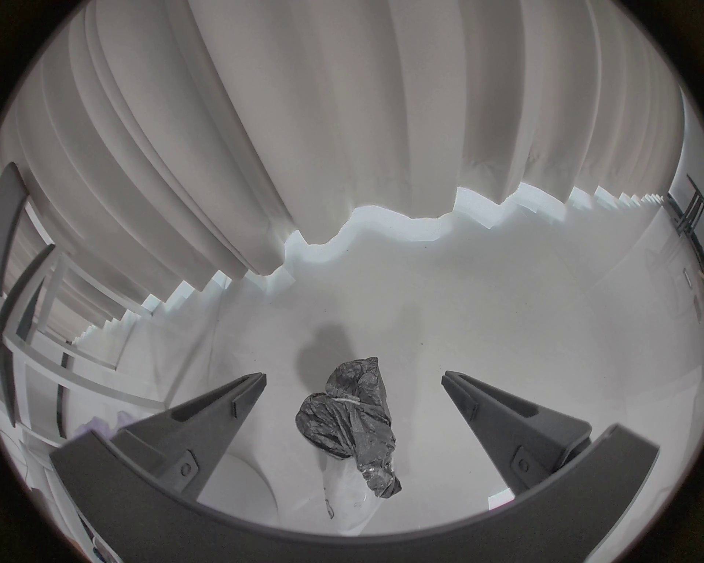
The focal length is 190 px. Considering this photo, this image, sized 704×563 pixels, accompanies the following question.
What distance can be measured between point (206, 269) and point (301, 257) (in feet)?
0.85

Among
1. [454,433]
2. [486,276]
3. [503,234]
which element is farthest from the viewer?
[503,234]

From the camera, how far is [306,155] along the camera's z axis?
0.841ft

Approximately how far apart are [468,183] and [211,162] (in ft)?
1.60

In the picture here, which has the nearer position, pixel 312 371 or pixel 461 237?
pixel 312 371

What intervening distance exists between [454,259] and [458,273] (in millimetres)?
33

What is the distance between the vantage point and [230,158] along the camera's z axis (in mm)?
233

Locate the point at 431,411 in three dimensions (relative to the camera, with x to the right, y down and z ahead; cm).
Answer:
(11.1, 17.7, 21.8)

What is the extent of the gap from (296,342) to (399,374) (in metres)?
0.18

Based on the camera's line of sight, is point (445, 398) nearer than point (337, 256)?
Yes

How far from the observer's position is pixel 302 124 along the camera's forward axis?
0.728 feet

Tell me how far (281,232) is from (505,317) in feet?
1.50

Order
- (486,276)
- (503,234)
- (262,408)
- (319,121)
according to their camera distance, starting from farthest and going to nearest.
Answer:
(503,234)
(486,276)
(262,408)
(319,121)

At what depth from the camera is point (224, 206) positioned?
0.26m

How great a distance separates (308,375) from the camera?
0.932 feet

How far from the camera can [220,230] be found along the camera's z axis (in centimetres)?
28.1

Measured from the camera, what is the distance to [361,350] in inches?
11.40

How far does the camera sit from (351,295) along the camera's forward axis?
35.0cm

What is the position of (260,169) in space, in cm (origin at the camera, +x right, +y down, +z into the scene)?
(-15.7, -19.6, 28.1)

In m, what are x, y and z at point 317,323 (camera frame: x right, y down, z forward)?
(-0.060, 0.073, 0.334)

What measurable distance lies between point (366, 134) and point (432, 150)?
0.11 meters

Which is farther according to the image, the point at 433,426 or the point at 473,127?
the point at 473,127

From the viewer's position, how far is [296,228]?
426mm
